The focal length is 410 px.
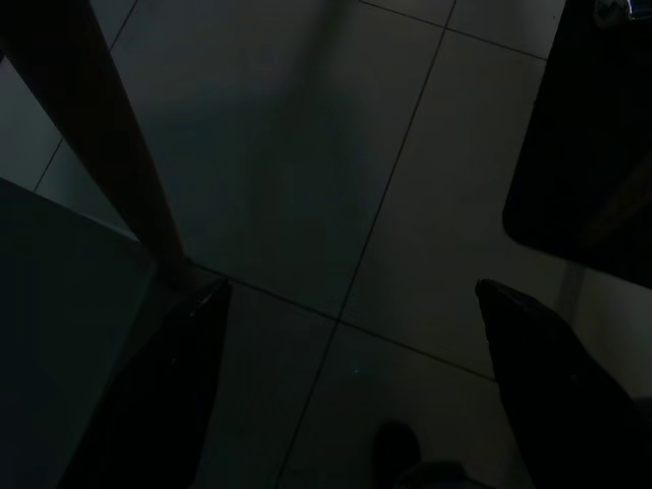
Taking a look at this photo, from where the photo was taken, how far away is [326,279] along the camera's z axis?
714mm

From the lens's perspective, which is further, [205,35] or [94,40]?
[205,35]

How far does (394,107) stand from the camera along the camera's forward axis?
2.584ft

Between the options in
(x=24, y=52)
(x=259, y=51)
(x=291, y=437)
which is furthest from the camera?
(x=259, y=51)

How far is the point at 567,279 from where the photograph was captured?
0.705 m

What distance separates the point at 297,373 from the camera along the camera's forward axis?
26.79 inches

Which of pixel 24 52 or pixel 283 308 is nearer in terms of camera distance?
pixel 24 52

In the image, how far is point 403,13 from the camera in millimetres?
832

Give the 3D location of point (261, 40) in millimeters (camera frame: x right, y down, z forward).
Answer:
(-133, -423, 825)

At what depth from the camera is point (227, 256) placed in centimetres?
72.7

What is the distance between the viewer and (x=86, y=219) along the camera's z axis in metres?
0.445

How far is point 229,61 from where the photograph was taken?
81.5 cm

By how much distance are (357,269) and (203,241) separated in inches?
11.08

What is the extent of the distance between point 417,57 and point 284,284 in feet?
1.722

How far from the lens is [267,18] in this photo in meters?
0.834

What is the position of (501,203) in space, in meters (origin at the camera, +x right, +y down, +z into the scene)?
(0.321, -0.079, 0.740)

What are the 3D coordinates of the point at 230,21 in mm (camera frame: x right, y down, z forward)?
(-198, -465, 830)

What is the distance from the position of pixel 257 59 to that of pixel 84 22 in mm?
623

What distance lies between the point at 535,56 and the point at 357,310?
624 mm

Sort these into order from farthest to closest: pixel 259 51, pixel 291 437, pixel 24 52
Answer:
1. pixel 259 51
2. pixel 291 437
3. pixel 24 52

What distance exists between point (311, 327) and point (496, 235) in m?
0.369

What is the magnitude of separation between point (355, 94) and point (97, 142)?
0.584m

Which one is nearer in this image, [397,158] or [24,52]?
[24,52]
